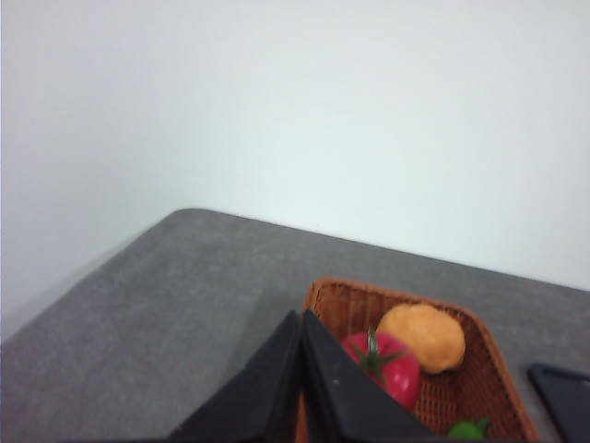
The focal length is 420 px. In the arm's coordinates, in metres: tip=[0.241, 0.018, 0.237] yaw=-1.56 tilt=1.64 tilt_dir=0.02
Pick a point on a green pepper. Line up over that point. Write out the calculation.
Green pepper: pixel (464, 429)
Going straight down, the gripper lands: below the image
Offset right in the image ≈ 0.160 m
Offset up in the image ≈ 0.166 m
Image right, in the arm's axes = (cos(yaw), sin(yaw)) = (cos(-1.56), sin(-1.56)) = (0.011, -1.000)
Image up, in the arm's axes = (-sin(yaw), cos(yaw)) = (1.000, 0.011)
Move = offset right · image right + offset up · image up = 0.160 · (0.011, -1.000) + 0.166 · (1.000, 0.011) = (0.168, -0.158) m
New position = tip + move = (0.241, 0.018) + (0.168, -0.158) = (0.409, -0.140) m
Distance to move = √(0.168² + (-0.158)²) = 0.231 m
Lined up to begin with (within 0.02 m)? 0.231 ≥ 0.02, so no
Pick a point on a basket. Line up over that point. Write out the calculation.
Basket: pixel (476, 391)
Going straight down, the gripper lands: below the image
Offset right in the image ≈ 0.194 m
Offset up in the image ≈ 0.223 m
Image right, in the arm's axes = (cos(yaw), sin(yaw)) = (cos(-1.56), sin(-1.56)) = (0.011, -1.000)
Image up, in the arm's axes = (-sin(yaw), cos(yaw)) = (1.000, 0.011)
Move = offset right · image right + offset up · image up = 0.194 · (0.011, -1.000) + 0.223 · (1.000, 0.011) = (0.225, -0.192) m
New position = tip + move = (0.241, 0.018) + (0.225, -0.192) = (0.466, -0.174) m
Distance to move = √(0.225² + (-0.192)²) = 0.296 m
Lined up to begin with (within 0.02 m)? 0.296 ≥ 0.02, so no
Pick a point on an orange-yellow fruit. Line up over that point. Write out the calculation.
Orange-yellow fruit: pixel (433, 334)
Going straight down, the gripper lands: below the image
Offset right in the image ≈ 0.155 m
Offset up in the image ≈ 0.256 m
Image right, in the arm's axes = (cos(yaw), sin(yaw)) = (cos(-1.56), sin(-1.56)) = (0.011, -1.000)
Image up, in the arm's axes = (-sin(yaw), cos(yaw)) = (1.000, 0.011)
Move = offset right · image right + offset up · image up = 0.155 · (0.011, -1.000) + 0.256 · (1.000, 0.011) = (0.258, -0.152) m
New position = tip + move = (0.241, 0.018) + (0.258, -0.152) = (0.499, -0.134) m
Distance to move = √(0.258² + (-0.152)²) = 0.299 m
Lined up to begin with (within 0.02 m)? 0.299 ≥ 0.02, so no
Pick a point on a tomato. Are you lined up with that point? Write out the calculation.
Tomato: pixel (383, 357)
Going straight down, the gripper lands: below the image
Offset right in the image ≈ 0.089 m
Offset up in the image ≈ 0.187 m
Image right, in the arm's axes = (cos(yaw), sin(yaw)) = (cos(-1.56), sin(-1.56)) = (0.011, -1.000)
Image up, in the arm's axes = (-sin(yaw), cos(yaw)) = (1.000, 0.011)
Move = offset right · image right + offset up · image up = 0.089 · (0.011, -1.000) + 0.187 · (1.000, 0.011) = (0.188, -0.087) m
New position = tip + move = (0.241, 0.018) + (0.188, -0.087) = (0.429, -0.069) m
Distance to move = √(0.188² + (-0.087)²) = 0.207 m
Lined up (within 0.02 m)? 0.207 ≥ 0.02, so no
